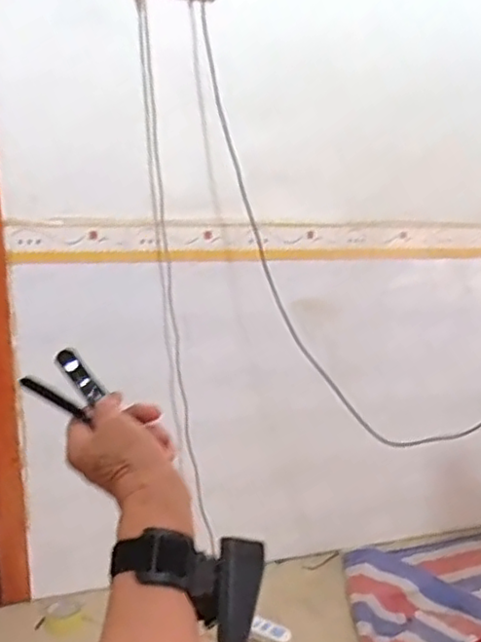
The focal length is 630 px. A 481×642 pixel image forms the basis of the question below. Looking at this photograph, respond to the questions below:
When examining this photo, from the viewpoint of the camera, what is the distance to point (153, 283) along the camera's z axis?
5.667 feet

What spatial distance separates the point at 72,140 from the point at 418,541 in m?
1.516

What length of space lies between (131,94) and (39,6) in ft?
0.933

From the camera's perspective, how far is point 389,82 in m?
2.407

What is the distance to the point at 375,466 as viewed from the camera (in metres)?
2.408

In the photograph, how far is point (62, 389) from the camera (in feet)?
5.631

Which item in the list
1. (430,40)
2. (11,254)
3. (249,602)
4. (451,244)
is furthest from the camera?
(430,40)

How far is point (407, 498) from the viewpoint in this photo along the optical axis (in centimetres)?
237.2

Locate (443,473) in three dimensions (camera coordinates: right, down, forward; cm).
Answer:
(73.2, 55.3, 224.5)

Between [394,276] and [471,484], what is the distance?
82.8cm

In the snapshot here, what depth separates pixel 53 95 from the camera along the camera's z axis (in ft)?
5.262

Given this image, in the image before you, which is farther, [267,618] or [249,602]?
[267,618]

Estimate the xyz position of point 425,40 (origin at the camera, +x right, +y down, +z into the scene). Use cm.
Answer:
(65.8, -99.1, 235.7)

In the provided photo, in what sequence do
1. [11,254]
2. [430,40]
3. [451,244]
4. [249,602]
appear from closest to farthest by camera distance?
[249,602] < [11,254] < [451,244] < [430,40]

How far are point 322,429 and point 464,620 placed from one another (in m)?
0.999

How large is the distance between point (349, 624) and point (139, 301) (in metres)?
1.041

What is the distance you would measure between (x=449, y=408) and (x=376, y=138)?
3.498 ft

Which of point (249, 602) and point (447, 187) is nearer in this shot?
point (249, 602)

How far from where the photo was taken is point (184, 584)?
1.175 ft

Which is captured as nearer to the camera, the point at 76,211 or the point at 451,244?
the point at 76,211

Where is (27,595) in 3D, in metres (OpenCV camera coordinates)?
(-0.601, 0.775, 1.691)

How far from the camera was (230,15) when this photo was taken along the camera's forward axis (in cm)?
231.9

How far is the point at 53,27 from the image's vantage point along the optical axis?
5.137 feet
